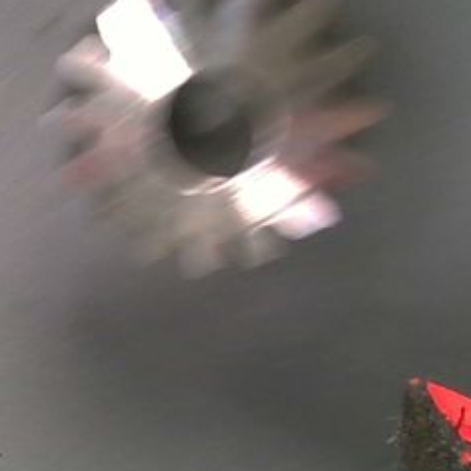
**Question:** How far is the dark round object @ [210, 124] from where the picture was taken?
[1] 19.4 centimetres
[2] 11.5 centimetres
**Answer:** 2

